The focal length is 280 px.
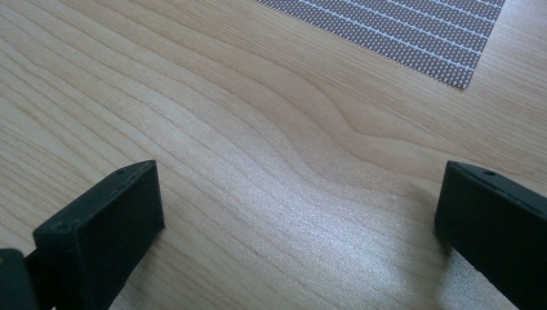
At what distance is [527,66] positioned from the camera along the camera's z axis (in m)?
0.127

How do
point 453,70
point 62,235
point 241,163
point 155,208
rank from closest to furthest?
1. point 62,235
2. point 155,208
3. point 241,163
4. point 453,70

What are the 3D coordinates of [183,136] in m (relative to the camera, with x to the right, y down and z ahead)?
(-0.035, -0.007, 0.111)

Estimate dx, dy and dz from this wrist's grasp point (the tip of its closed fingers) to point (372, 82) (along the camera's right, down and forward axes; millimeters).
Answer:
(35, -38, 10)

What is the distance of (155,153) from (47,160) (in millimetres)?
41

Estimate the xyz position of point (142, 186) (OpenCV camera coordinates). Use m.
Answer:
(-0.035, 0.009, 0.075)

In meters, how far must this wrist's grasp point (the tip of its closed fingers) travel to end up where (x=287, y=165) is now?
0.009

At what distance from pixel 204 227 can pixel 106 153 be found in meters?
0.050

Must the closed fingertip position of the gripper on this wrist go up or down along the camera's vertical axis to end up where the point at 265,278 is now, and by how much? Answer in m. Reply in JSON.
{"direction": "down", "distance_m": 0.032}

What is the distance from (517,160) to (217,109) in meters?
0.119

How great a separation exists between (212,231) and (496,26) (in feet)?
0.540

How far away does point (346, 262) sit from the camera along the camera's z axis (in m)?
0.090

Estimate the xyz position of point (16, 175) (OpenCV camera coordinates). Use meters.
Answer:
(-0.096, 0.008, 0.104)

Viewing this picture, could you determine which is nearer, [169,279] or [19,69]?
[169,279]

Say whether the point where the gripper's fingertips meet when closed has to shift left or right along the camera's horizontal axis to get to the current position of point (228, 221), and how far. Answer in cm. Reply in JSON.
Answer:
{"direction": "left", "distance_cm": 2.4}

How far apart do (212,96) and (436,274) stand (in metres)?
0.105

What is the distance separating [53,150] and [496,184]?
145 millimetres

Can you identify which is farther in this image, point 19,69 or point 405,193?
point 19,69

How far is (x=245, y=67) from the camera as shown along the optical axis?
127mm

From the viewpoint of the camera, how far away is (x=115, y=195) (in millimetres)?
65

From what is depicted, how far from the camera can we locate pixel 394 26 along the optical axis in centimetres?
13.8

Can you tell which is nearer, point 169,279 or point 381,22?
point 169,279

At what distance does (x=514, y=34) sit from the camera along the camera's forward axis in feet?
0.445

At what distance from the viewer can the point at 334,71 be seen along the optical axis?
0.125 m

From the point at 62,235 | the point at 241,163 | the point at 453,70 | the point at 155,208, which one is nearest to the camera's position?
the point at 62,235

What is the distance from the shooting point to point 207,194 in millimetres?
100

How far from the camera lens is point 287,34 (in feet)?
0.446
